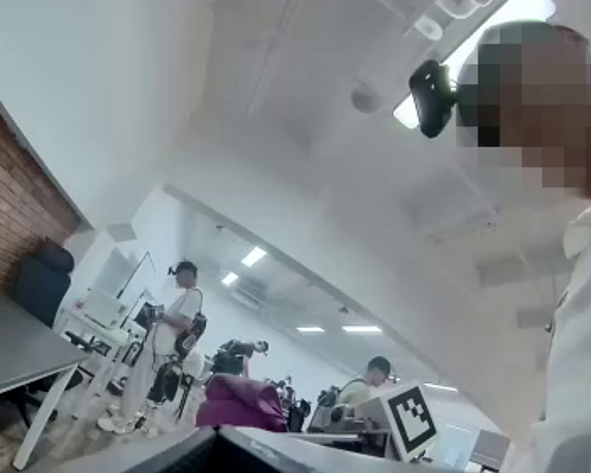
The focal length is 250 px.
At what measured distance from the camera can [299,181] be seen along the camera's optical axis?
263.6 centimetres

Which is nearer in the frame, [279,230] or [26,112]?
[26,112]

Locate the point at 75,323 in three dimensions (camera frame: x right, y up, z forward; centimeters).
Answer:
(-171.4, -61.9, 142.5)

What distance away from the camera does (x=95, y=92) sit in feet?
3.306

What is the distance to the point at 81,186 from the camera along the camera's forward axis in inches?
49.01

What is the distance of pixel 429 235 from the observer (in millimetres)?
3232

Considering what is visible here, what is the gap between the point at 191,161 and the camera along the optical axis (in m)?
2.237

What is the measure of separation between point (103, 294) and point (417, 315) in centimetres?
317.6

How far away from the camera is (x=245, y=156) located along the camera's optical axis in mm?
2488

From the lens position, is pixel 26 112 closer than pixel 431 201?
Yes

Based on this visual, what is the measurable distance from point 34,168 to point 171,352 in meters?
1.753

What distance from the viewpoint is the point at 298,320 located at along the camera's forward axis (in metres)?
5.263

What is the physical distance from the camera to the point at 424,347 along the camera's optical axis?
269.2 centimetres

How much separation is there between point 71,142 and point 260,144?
182.4 centimetres

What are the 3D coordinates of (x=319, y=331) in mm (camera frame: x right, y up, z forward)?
(584, -1963, 5257)

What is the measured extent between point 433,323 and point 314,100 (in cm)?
261.3

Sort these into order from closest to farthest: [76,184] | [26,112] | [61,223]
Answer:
[26,112] → [76,184] → [61,223]

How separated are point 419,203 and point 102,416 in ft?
12.798

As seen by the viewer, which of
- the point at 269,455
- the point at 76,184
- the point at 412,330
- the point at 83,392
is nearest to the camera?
the point at 269,455

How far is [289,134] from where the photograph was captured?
9.197ft

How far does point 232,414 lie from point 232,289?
5113 mm

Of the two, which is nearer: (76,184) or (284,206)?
(76,184)

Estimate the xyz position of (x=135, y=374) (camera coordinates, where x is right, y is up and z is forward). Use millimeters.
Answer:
(-1293, -1127, 1616)
